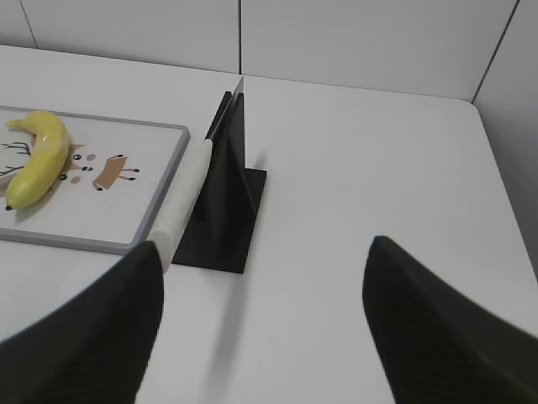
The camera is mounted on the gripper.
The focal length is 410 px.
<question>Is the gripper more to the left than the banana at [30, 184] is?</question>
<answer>No</answer>
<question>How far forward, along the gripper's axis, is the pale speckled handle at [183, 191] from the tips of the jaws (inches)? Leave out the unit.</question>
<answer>7.1</answer>
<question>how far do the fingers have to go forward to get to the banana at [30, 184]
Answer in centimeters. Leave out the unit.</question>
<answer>32.7</answer>
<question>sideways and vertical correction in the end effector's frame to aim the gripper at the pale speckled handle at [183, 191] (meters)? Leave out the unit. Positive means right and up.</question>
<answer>[-0.059, -0.057]</answer>
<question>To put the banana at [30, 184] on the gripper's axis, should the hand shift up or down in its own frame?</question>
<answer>down</answer>
